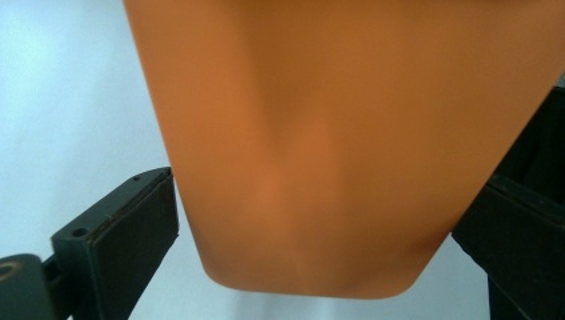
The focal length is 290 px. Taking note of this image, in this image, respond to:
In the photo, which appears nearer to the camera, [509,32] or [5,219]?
[509,32]

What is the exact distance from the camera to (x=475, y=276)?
14.6 cm

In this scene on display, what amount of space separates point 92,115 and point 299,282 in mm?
174

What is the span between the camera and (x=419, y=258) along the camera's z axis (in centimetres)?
8.0

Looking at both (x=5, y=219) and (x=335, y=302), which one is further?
(x=5, y=219)

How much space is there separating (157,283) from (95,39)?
6.90 inches

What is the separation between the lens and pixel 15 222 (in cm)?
17.2

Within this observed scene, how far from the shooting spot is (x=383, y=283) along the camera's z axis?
0.313 feet

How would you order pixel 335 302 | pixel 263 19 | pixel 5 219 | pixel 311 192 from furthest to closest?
pixel 5 219 → pixel 335 302 → pixel 311 192 → pixel 263 19

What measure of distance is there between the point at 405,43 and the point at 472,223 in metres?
0.053

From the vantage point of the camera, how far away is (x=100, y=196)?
0.567 feet

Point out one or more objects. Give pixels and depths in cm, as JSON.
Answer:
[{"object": "orange phone case", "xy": [333, 134], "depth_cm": 5.5}]

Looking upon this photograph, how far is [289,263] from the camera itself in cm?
8.3

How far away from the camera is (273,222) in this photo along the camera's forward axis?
76 millimetres

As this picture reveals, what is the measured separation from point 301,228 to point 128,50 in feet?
0.636

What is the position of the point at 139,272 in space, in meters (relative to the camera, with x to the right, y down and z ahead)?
(-0.033, 0.026, 0.066)

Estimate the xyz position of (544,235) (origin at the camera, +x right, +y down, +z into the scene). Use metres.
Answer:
(0.050, 0.014, 0.055)

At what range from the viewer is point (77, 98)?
194 mm
